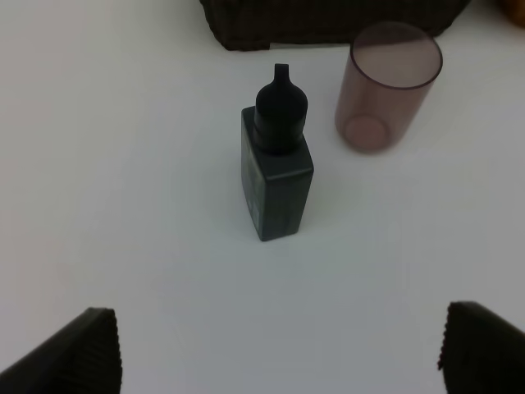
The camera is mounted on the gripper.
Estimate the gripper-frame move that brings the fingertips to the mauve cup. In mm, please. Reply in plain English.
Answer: Using the gripper's own axes, the move from the fingertips to the mauve cup is 97 millimetres to the right, 21 millimetres up and 293 millimetres forward.
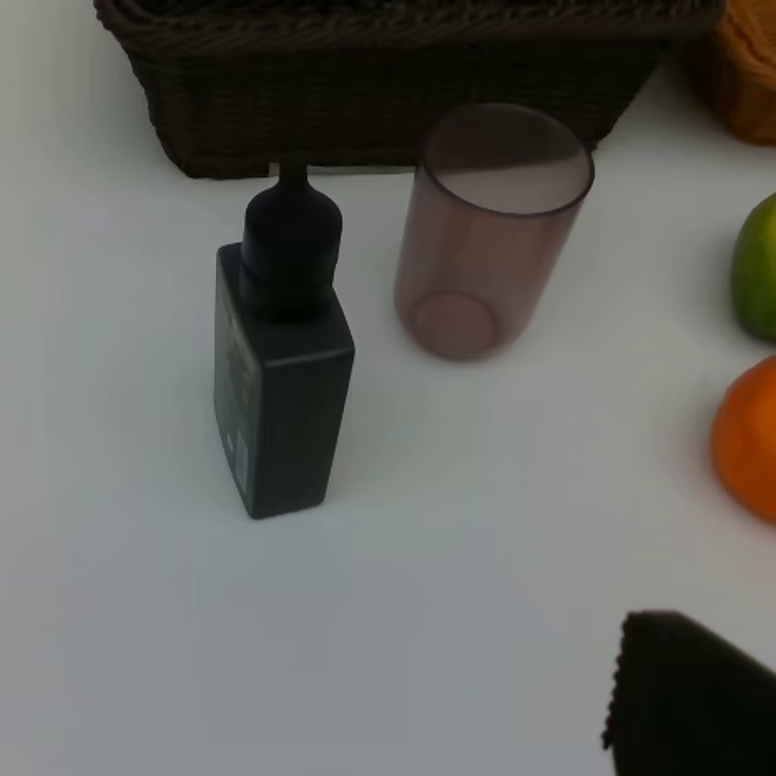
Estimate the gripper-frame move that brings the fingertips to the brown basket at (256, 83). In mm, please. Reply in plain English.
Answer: Using the gripper's own axes, the move from the fingertips to the brown basket at (256, 83) is 1 millimetre to the left, 29 millimetres up and 385 millimetres forward.
